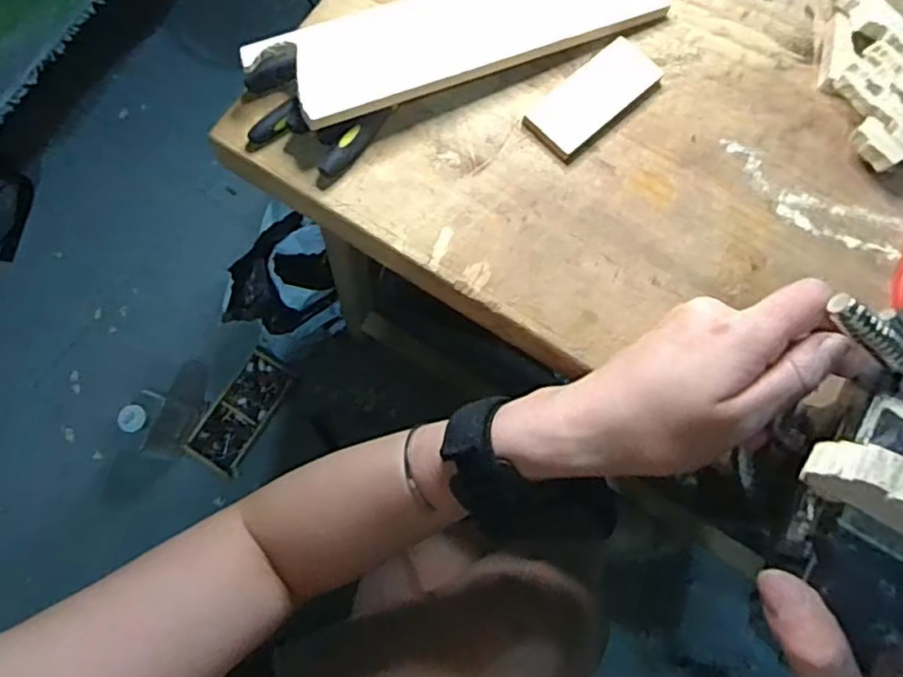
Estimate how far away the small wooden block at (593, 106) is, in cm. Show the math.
Edges: (543, 143), (644, 53)
True size: about 7.8 cm
Size in pixels = sqrt((644 - 543)^2 + (143 - 53)^2) = 135 px
Focal length: about 640 px
Depth = focal length * true size / size in pixels = 640 * 7.8 / 135 = 37.0 cm
